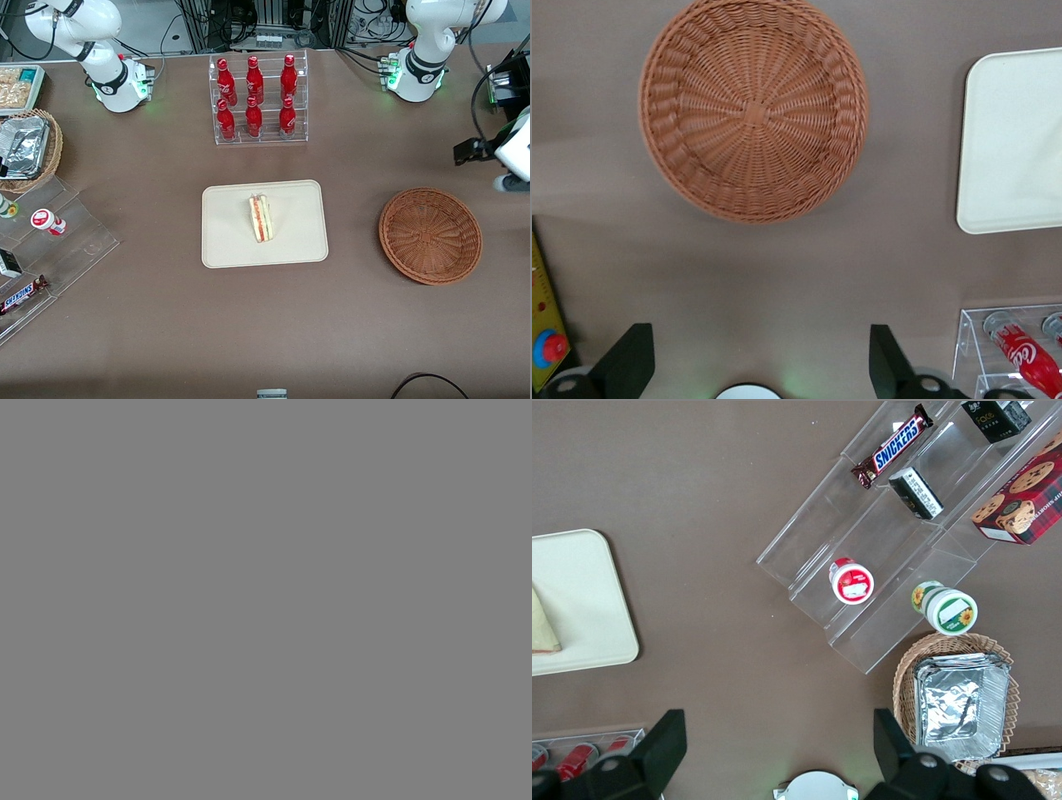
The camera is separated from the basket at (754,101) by 506 mm.
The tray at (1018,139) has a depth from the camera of 547 mm.
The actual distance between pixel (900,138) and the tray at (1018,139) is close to 175 mm.
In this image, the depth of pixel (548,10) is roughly 475 mm.
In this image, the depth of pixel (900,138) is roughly 542 mm.
